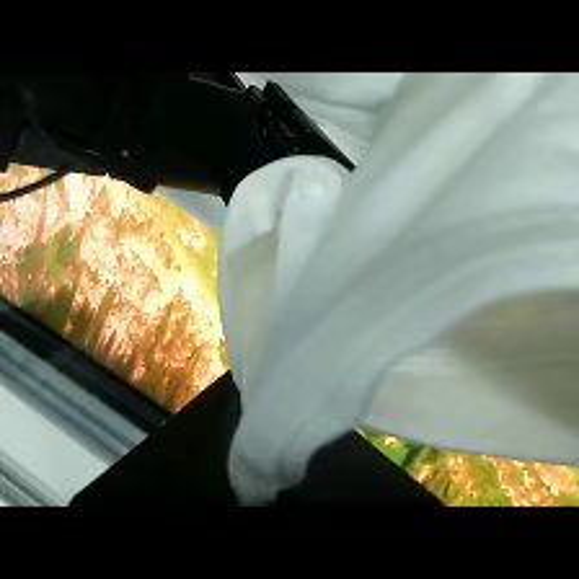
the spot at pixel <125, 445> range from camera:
58.8 centimeters
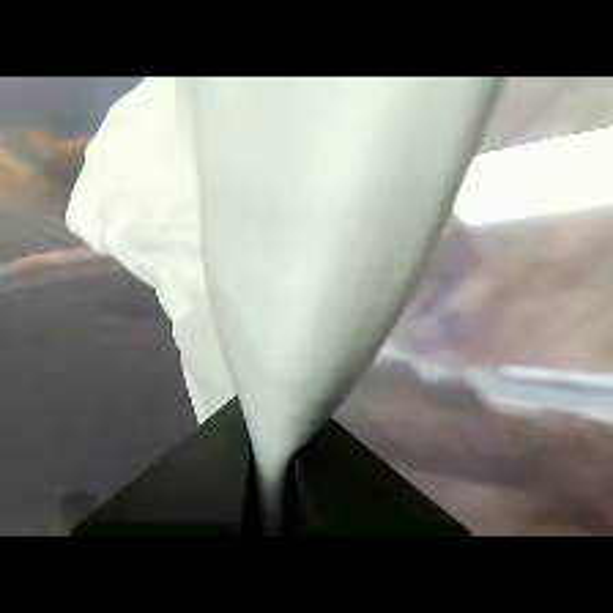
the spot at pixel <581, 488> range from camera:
31.5 centimeters
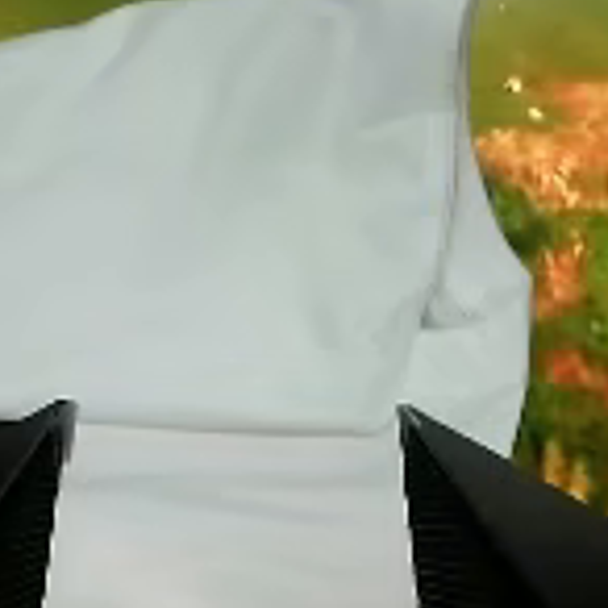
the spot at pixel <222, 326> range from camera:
39.8 centimeters
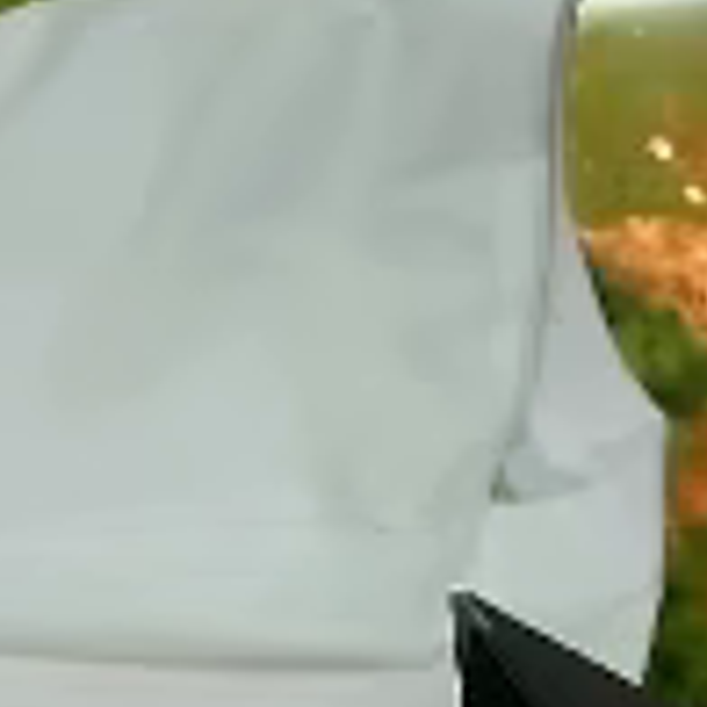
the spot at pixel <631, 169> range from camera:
44.8 centimeters
